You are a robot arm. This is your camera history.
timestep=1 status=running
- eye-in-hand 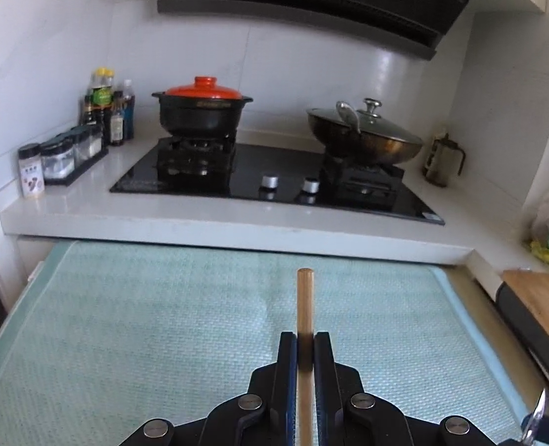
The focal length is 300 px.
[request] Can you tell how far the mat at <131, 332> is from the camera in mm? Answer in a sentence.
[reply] It's about 346mm away.
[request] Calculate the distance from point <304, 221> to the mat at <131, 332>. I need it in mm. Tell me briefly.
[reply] Roughly 346mm.
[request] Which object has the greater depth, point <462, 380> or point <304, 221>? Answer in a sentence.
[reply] Point <304, 221> is deeper.
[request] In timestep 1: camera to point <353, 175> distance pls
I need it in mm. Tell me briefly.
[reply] Close to 736mm.
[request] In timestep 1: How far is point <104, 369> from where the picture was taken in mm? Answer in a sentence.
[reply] Its depth is about 288mm.
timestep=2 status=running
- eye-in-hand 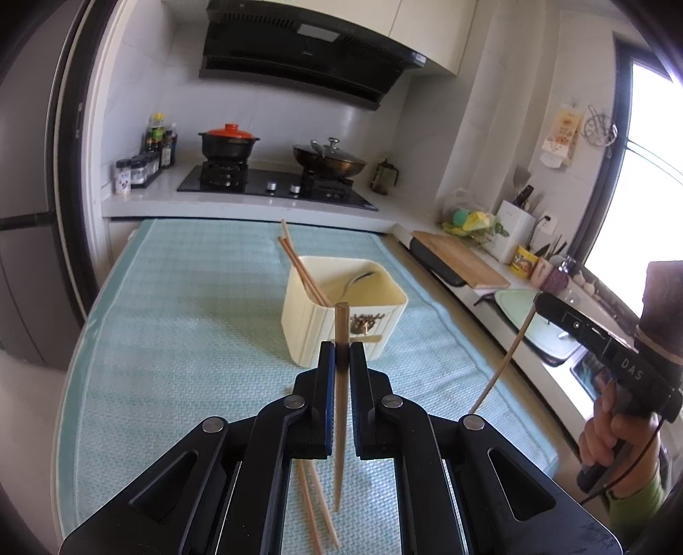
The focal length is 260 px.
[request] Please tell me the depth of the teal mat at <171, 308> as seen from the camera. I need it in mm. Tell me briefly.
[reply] 398mm from the camera.
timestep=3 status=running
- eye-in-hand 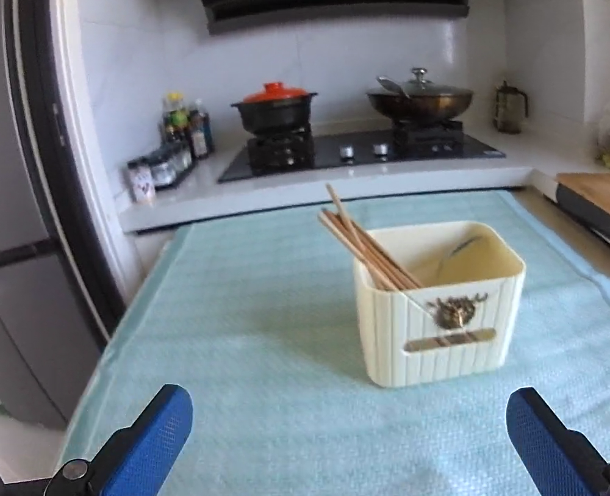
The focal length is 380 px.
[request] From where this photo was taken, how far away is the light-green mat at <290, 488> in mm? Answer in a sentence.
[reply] It's 282mm away.
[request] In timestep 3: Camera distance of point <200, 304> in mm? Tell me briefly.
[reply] Close to 561mm.
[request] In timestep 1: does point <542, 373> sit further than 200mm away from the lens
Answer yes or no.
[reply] yes
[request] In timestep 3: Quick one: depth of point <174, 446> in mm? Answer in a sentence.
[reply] Its depth is about 97mm.
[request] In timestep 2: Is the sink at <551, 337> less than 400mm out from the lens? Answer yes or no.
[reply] no
